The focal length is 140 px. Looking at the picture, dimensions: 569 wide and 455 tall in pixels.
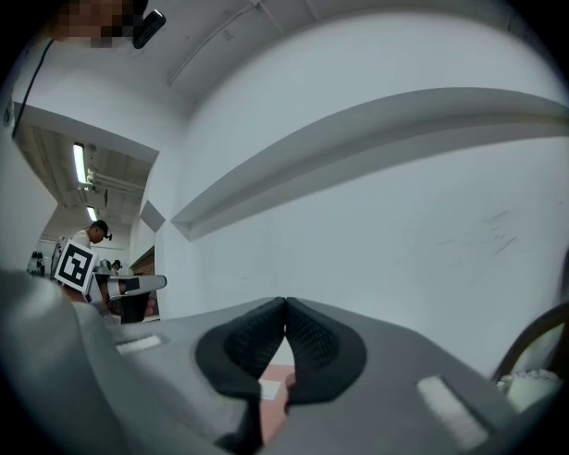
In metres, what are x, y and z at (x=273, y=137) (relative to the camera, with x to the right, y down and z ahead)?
(-0.041, -0.328, 0.457)

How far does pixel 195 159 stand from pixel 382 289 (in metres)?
1.202

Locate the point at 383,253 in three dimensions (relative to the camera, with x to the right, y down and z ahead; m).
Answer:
(0.312, 0.083, 0.382)

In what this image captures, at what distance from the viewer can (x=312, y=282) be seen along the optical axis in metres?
0.483

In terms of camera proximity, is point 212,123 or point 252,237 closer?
point 252,237

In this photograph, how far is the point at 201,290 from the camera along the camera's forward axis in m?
0.830

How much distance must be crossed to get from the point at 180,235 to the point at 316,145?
109.3 cm

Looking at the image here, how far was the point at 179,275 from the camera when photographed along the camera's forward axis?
0.842 metres

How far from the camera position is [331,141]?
477 mm

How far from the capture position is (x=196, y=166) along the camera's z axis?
764mm

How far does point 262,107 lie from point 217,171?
36.8 centimetres

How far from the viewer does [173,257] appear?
0.850 meters

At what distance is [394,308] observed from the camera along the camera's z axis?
0.332 m

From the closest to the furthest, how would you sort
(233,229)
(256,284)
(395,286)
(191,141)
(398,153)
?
1. (395,286)
2. (398,153)
3. (256,284)
4. (233,229)
5. (191,141)

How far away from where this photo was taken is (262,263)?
0.607m

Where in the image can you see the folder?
[280, 374]

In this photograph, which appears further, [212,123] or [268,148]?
[212,123]

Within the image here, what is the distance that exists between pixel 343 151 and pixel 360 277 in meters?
0.481
